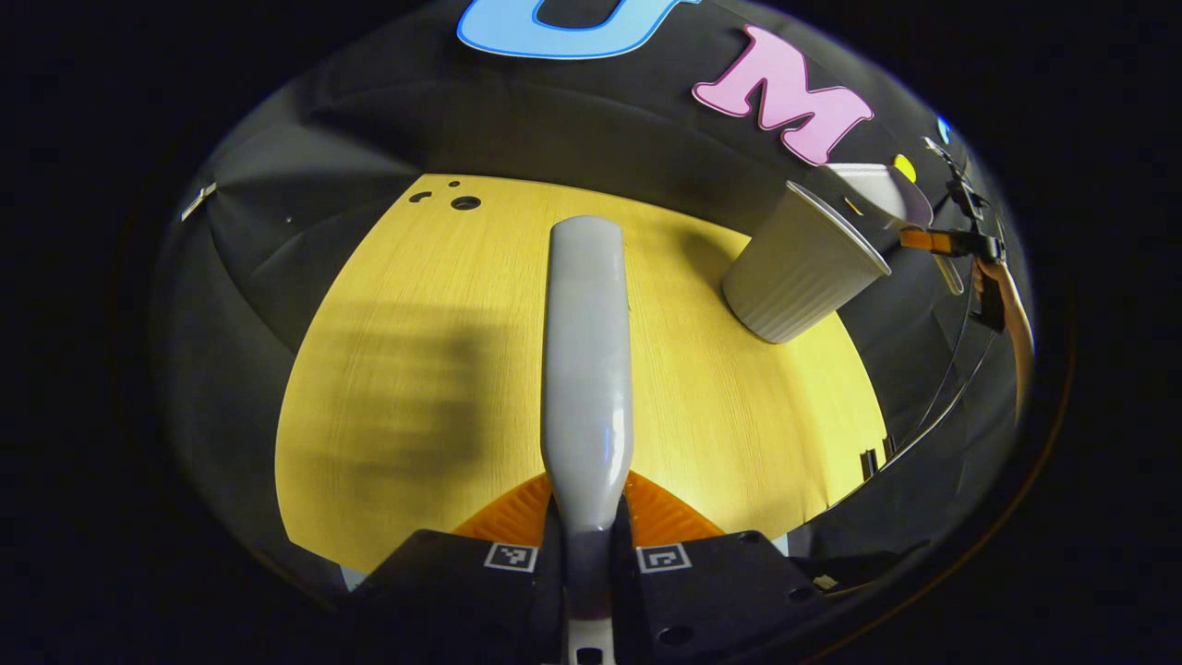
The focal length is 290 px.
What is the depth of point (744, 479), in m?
0.284
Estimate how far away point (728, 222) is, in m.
0.598
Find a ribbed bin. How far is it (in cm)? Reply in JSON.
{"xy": [800, 272], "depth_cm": 31.8}
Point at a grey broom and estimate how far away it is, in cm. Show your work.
Position in the image: (587, 351)
Endpoints: (542, 440), (633, 440)
Span in the image = 633 − 542 = 91 px
Actual span ≈ 3.3 cm
Depth = focal length × actual span / span in the image = 290 × 3.3 / 91 = 10.5 cm
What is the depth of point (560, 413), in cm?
10.2
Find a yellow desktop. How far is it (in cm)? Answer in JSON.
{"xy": [407, 369], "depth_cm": 25.7}
